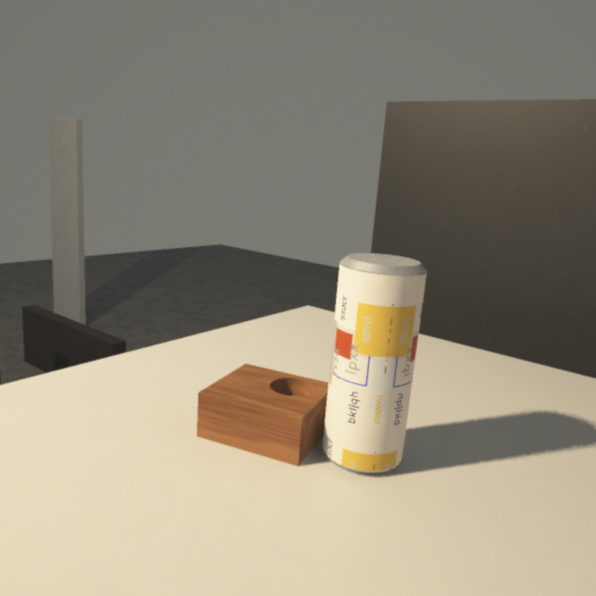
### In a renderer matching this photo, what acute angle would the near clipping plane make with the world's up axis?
13 deg.

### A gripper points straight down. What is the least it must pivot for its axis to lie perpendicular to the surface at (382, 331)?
90 deg.

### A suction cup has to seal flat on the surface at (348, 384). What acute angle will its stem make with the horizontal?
0 deg.

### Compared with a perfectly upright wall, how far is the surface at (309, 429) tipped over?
0 deg.

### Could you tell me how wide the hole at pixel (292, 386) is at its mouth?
3 centimeters.

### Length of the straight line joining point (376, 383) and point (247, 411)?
9 centimeters.

